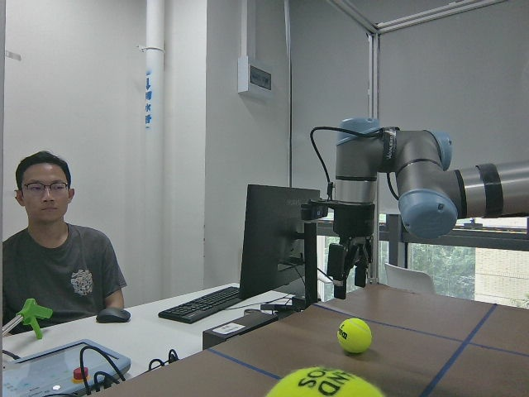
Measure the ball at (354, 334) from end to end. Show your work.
Real span ≈ 6.7 cm
Edges: (354, 318), (354, 352)
Span in pixels = 352 - 318 = 34 px
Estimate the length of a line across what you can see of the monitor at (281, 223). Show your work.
Real span ≈ 31.9 cm
Edges: (278, 287), (284, 187)
Span in pixels = √((284 - 278)² + (287 - 187)²) = 100 px
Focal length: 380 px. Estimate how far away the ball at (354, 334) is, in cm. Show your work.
Depth = focal length · real span / span in pixels = 380 · 6.7 / 34 = 74.9 cm
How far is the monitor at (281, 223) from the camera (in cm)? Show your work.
Depth = focal length · real span / span in pixels = 380 · 31.9 / 100 = 121.2 cm
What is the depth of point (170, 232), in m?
2.621
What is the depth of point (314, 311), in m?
1.049
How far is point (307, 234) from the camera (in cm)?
122.6
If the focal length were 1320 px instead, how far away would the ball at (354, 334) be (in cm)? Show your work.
Depth = focal length · real span / span in pixels = 1320 · 6.7 / 34 = 260.1 cm
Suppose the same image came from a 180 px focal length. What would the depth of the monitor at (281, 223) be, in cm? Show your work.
Depth = focal length · real span / span in pixels = 180 · 31.9 / 100 = 57.4 cm
